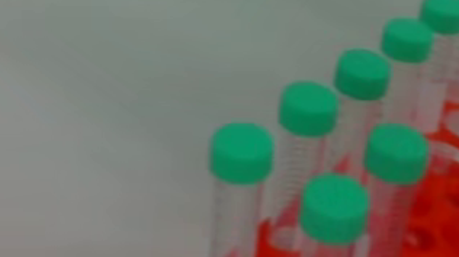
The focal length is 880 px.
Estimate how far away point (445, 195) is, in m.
0.391
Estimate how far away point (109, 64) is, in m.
0.549
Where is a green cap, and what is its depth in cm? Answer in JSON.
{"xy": [241, 145], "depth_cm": 29.0}
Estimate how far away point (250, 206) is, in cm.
29.7
